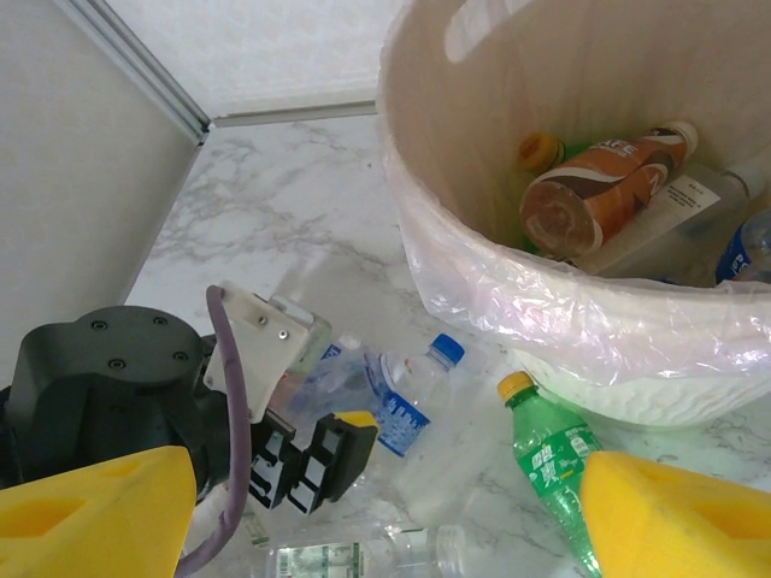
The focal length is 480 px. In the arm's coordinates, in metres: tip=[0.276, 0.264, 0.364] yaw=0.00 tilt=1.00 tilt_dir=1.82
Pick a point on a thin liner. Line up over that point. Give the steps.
Thin liner: at (578, 325)
Going straight down, the gripper lands at: (545, 543)
Error right in the picture: about 0.043 m
Error up in the picture: about 0.053 m
Picture right, in the arm's axes = (cos(yaw), sin(yaw)) = (cos(0.00), sin(0.00)) = (1.000, 0.000)
Picture up, in the arm's axes = (-sin(yaw), cos(yaw)) = (0.000, 1.000)
Move = error right * picture right + error up * picture up = 0.043 * (1.000, 0.000) + 0.053 * (0.000, 1.000) = (0.043, 0.053) m
New position = tip + move = (0.276, 0.264) + (0.043, 0.053) = (0.319, 0.317) m
Length of the move = sqrt(0.043^2 + 0.053^2) = 0.068 m
Lined up before the move (within 0.02 m)? 0.068 >= 0.02, so no
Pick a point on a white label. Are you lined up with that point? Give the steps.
White label: at (689, 202)
Going straight down, the gripper lands at: (545, 543)
Error right in the picture: about 0.142 m
Error up in the picture: about 0.209 m
Picture right, in the arm's axes = (cos(yaw), sin(yaw)) = (cos(0.00), sin(0.00)) = (1.000, 0.000)
Picture up, in the arm's axes = (-sin(yaw), cos(yaw)) = (0.000, 1.000)
Move = error right * picture right + error up * picture up = 0.142 * (1.000, 0.000) + 0.209 * (0.000, 1.000) = (0.142, 0.209) m
New position = tip + move = (0.276, 0.264) + (0.142, 0.209) = (0.418, 0.473) m
Length of the move = sqrt(0.142^2 + 0.209^2) = 0.253 m
Lined up (within 0.02 m)? 0.253 >= 0.02, so no
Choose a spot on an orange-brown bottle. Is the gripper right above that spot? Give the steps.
Orange-brown bottle: at (602, 181)
Going straight down, the gripper lands at: (545, 543)
Error right in the picture: about 0.079 m
Error up in the picture: about 0.188 m
Picture right, in the arm's axes = (cos(yaw), sin(yaw)) = (cos(0.00), sin(0.00)) = (1.000, 0.000)
Picture up, in the arm's axes = (-sin(yaw), cos(yaw)) = (0.000, 1.000)
Move = error right * picture right + error up * picture up = 0.079 * (1.000, 0.000) + 0.188 * (0.000, 1.000) = (0.079, 0.188) m
New position = tip + move = (0.276, 0.264) + (0.079, 0.188) = (0.355, 0.452) m
Length of the move = sqrt(0.079^2 + 0.188^2) = 0.204 m
Lined up (within 0.02 m)? 0.204 >= 0.02, so no
